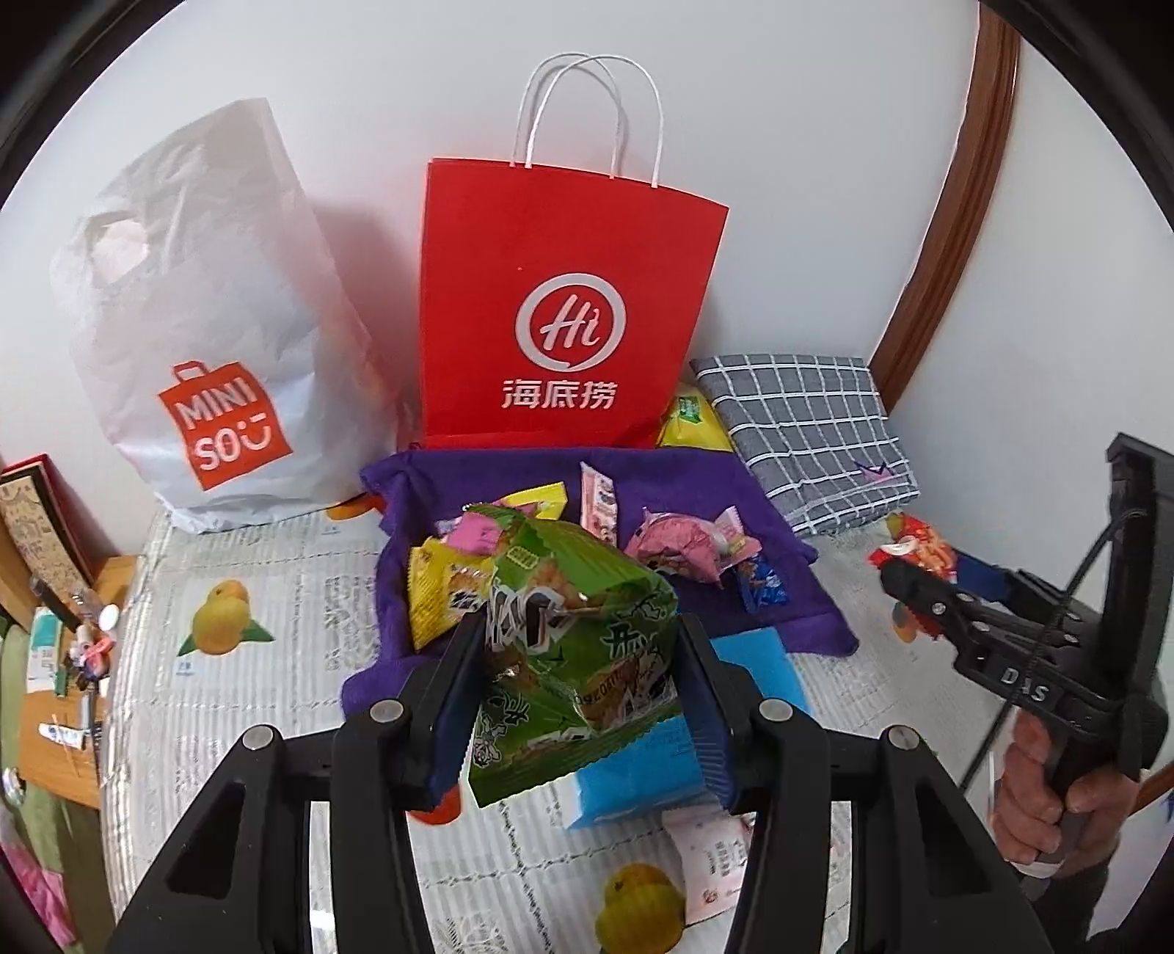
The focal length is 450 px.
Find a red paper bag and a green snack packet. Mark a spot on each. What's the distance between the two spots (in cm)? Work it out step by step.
Red paper bag: pixel (564, 282), depth ~ 29.6 cm
Green snack packet: pixel (580, 634), depth ~ 8.9 cm
Difference across the image ~ 18.9 cm
Depth difference = 29.6 - 8.9 = 20.7 cm
Straight-line distance = sqrt(difference across the image**2 + depth difference**2) = sqrt(18.9**2 + 20.7**2) = 28.0 cm
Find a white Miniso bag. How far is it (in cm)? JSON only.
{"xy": [221, 349], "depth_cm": 20.1}
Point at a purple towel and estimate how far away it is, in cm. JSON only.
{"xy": [425, 488], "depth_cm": 36.0}
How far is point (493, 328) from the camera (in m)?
0.309
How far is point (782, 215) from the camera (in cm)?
39.8
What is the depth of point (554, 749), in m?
0.098
